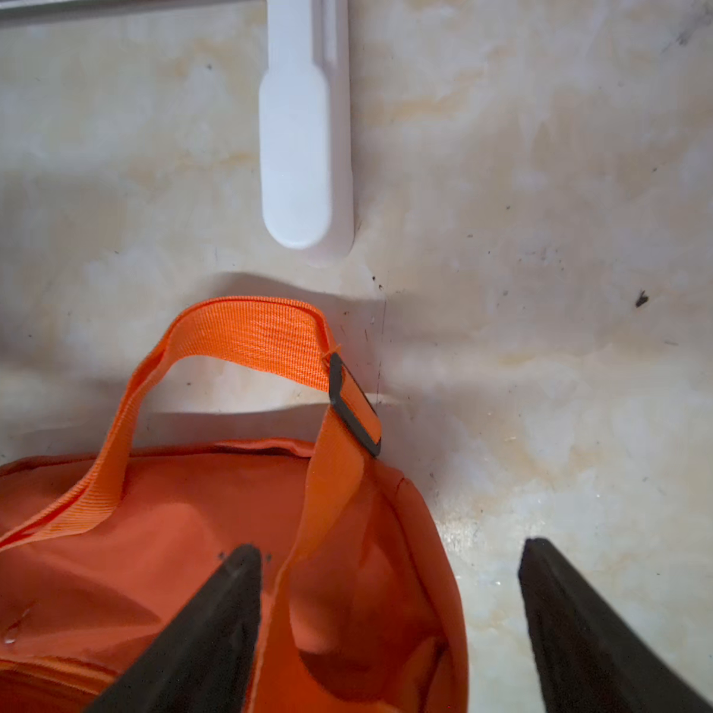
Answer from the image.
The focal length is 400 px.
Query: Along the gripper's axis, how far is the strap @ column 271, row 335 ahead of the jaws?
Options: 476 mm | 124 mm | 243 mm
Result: 124 mm
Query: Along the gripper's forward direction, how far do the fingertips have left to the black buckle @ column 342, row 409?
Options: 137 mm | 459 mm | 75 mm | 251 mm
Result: 75 mm
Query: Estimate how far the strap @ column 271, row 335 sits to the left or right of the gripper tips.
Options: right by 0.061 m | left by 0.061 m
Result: left by 0.061 m
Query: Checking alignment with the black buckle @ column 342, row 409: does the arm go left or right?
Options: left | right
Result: left
